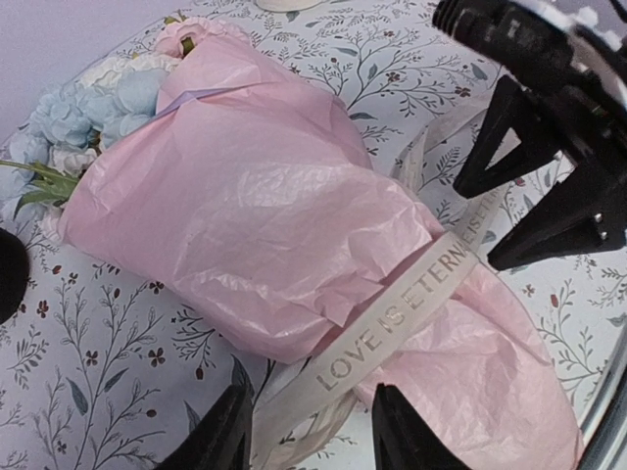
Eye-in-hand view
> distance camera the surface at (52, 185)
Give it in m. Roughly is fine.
Close to 0.17 m.
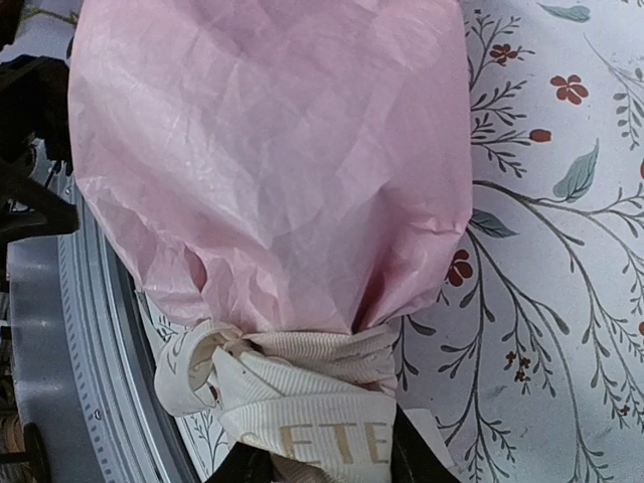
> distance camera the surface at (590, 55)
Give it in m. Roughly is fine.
Close to 0.11 m.
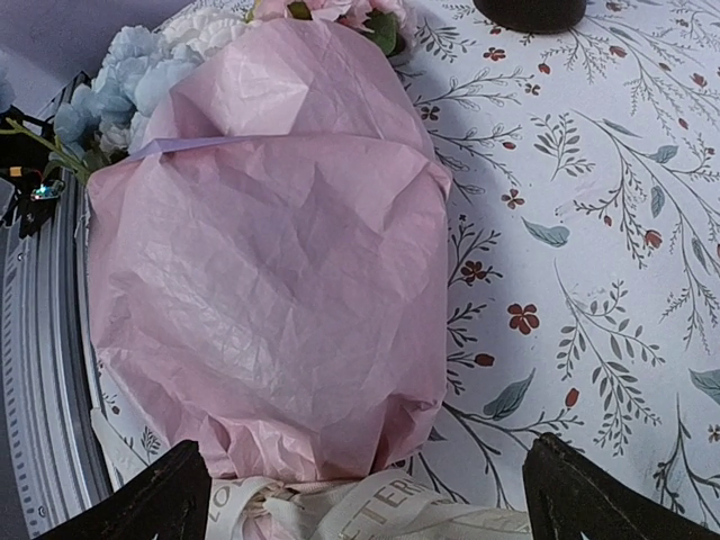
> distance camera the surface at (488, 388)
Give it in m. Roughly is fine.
Close to 0.17 m.
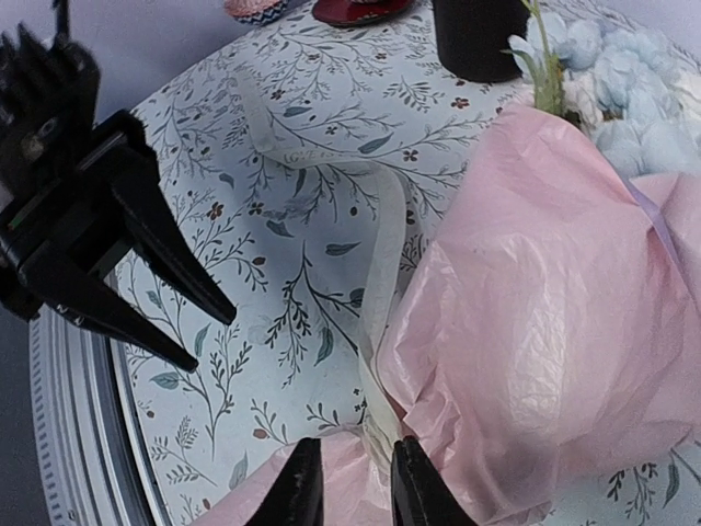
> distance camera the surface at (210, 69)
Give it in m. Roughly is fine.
Close to 0.48 m.
